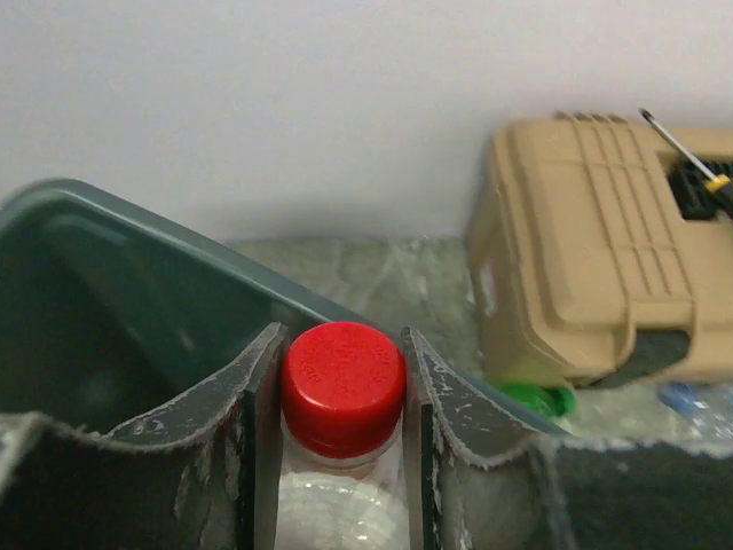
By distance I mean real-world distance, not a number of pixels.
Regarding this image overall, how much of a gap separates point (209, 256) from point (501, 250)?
1.086 ft

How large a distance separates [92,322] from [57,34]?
0.245 metres

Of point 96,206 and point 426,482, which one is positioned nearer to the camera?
point 426,482

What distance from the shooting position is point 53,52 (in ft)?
1.274

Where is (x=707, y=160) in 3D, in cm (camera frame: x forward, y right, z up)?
(45.9, 32.1, 10.7)

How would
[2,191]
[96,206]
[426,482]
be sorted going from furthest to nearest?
1. [2,191]
2. [96,206]
3. [426,482]

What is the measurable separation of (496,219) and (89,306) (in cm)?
36.0

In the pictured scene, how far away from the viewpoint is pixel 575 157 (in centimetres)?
43.8

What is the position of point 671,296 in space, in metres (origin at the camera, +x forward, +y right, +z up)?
(0.377, 0.236, -0.016)

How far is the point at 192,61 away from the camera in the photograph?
0.406 meters

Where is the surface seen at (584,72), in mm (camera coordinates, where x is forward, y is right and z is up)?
(442, 197, 182)

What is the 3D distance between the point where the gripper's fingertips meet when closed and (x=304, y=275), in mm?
458

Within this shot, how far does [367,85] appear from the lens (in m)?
0.439

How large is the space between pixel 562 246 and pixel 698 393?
31.1 cm

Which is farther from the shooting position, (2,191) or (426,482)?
(2,191)

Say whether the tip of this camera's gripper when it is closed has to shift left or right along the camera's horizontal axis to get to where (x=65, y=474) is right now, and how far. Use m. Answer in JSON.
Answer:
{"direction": "left", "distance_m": 0.021}

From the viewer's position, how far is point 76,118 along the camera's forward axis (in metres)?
0.449

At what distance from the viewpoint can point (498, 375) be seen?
1.679 ft

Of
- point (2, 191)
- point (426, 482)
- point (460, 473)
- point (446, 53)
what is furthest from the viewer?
point (2, 191)

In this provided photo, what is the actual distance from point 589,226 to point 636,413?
0.278 m

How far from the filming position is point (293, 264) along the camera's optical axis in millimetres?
609

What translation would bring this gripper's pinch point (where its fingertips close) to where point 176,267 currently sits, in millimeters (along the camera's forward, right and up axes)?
(74, -81, 22)

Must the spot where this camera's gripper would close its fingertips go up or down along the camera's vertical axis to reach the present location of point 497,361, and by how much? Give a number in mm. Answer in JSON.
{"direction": "down", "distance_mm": 70}

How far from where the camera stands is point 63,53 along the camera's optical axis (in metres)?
0.390

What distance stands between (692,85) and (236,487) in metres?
0.543

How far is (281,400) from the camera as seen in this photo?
0.124 m

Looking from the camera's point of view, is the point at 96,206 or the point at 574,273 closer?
the point at 96,206
